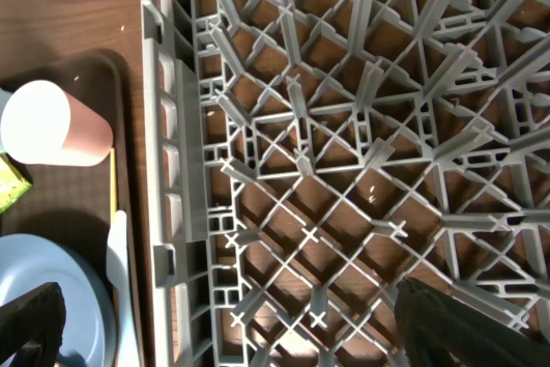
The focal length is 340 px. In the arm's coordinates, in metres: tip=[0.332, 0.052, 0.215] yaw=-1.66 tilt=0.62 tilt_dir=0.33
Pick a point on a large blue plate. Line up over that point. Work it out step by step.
Large blue plate: at (21, 262)
Where the gripper would land: (294, 256)
Offset right in the image ≈ -0.299 m
Offset up in the image ≈ -0.017 m
Image right, in the arm's axes = (cos(yaw), sin(yaw)) = (cos(-1.66), sin(-1.66)) = (-0.089, -0.996)
Image up, in the arm's axes = (-sin(yaw), cos(yaw)) = (0.996, -0.089)
Move = offset right × image right + offset up × image up = -0.299 × (-0.089, -0.996) + (-0.017) × (0.996, -0.089) = (0.010, 0.299) m
New position = tip + move = (0.332, 0.052) + (0.010, 0.299) = (0.342, 0.351) m
Length of the move = √(0.010² + 0.299²) = 0.299 m
Already lined up (within 0.02 m)? 0.299 ≥ 0.02, so no
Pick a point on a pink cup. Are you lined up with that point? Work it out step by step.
Pink cup: at (54, 131)
Where the gripper would land: (294, 256)
Offset right in the image ≈ -0.203 m
Offset up in the image ≈ 0.108 m
Image right, in the arm's axes = (cos(yaw), sin(yaw)) = (cos(-1.66), sin(-1.66)) = (-0.089, -0.996)
Image up, in the arm's axes = (-sin(yaw), cos(yaw)) = (0.996, -0.089)
Move = offset right × image right + offset up × image up = -0.203 × (-0.089, -0.996) + 0.108 × (0.996, -0.089) = (0.126, 0.193) m
New position = tip + move = (0.332, 0.052) + (0.126, 0.193) = (0.458, 0.245) m
Length of the move = √(0.126² + 0.193²) = 0.230 m
Lined up (within 0.02 m)? 0.230 ≥ 0.02, so no
